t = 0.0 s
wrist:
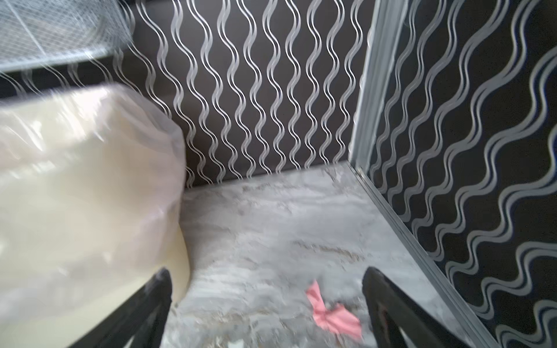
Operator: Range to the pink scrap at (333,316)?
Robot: 10 inches.
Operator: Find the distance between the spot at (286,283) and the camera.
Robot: 12 inches.
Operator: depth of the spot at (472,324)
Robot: 11 inches.
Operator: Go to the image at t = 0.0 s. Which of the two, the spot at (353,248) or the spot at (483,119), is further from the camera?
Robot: The spot at (353,248).
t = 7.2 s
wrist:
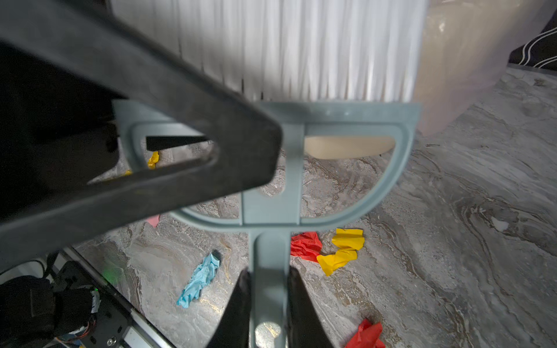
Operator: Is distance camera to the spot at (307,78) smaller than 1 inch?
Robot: Nope.
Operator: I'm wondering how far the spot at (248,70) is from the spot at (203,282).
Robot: 14 inches.
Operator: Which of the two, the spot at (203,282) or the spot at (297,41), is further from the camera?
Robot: The spot at (203,282).
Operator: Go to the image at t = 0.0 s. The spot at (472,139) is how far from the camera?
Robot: 10 inches.
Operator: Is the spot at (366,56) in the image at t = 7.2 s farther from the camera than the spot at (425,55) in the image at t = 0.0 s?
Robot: Nope.
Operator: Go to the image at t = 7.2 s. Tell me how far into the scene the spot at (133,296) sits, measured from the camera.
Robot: 14 inches.
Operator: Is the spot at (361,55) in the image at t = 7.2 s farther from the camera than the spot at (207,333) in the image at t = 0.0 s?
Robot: Nope.
